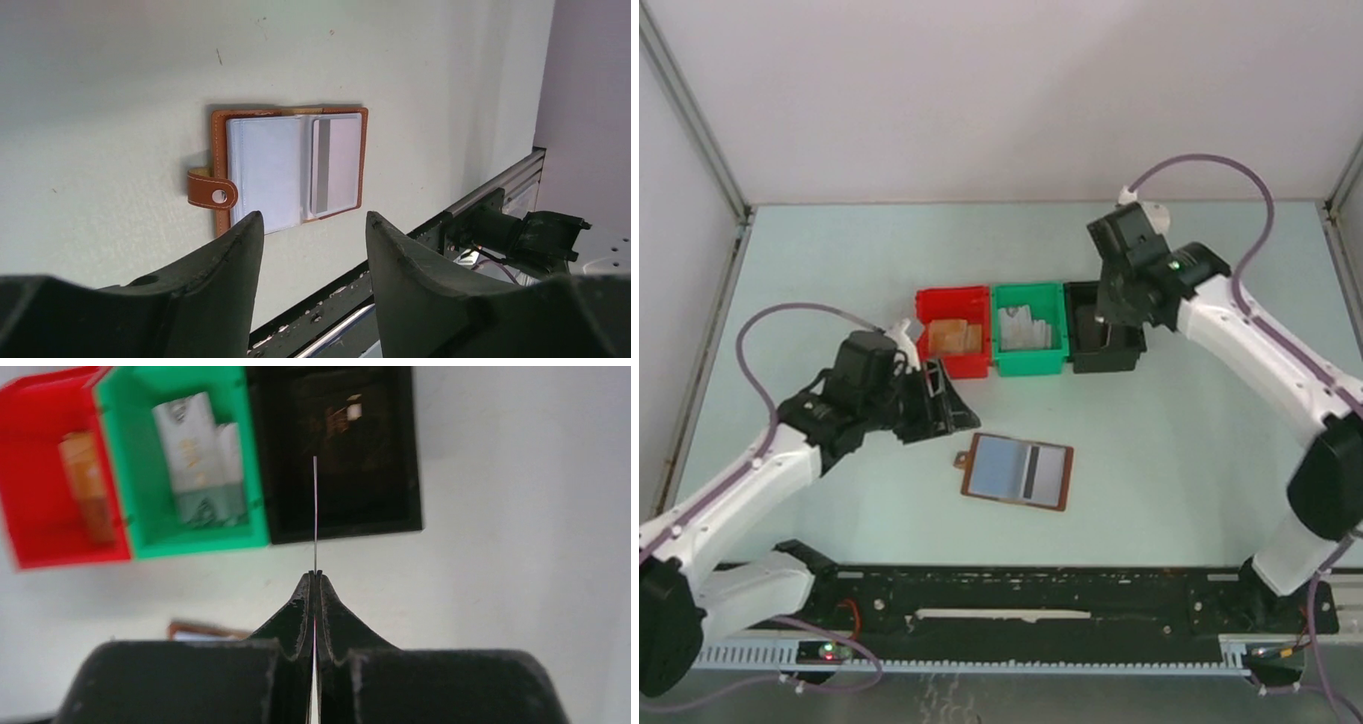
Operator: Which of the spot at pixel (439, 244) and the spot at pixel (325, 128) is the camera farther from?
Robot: spot at pixel (439, 244)
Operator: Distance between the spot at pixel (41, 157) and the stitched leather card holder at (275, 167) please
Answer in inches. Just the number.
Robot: 5.8
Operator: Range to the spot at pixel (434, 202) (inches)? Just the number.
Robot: 17.8
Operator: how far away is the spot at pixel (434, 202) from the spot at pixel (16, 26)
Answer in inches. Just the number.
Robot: 17.5
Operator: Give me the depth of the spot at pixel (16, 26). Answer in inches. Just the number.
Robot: 6.1
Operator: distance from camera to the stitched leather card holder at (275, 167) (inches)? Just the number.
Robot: 10.4
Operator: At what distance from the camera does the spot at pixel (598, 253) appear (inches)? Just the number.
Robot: 15.4
